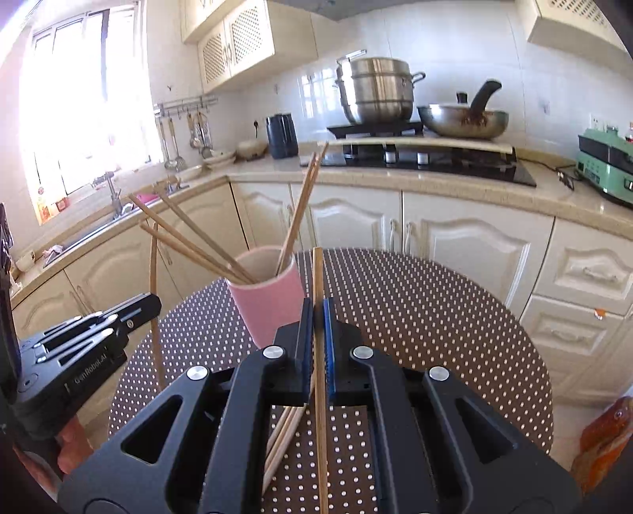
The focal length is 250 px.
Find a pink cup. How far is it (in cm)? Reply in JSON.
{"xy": [269, 304], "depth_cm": 23.8}
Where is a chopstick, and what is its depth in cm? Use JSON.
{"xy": [170, 204], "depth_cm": 23.7}
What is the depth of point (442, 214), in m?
0.547
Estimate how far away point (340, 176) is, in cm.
68.4
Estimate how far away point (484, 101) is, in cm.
39.8
